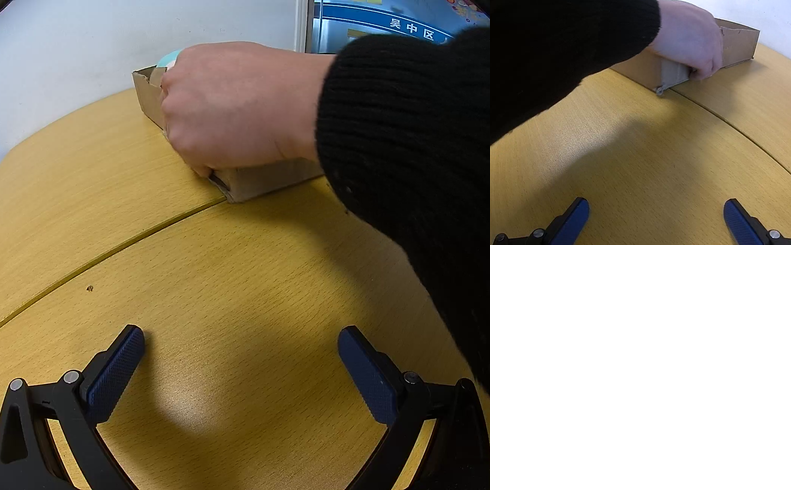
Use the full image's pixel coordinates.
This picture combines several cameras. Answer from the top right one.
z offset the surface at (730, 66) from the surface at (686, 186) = 7 in
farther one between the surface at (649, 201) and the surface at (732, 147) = The surface at (732, 147)
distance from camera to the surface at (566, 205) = 4 in
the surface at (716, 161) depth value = 5 in
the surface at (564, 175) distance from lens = 5 in
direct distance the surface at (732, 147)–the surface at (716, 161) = 1 in
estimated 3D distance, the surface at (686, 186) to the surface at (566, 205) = 4 in
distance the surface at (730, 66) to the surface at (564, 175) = 14 in
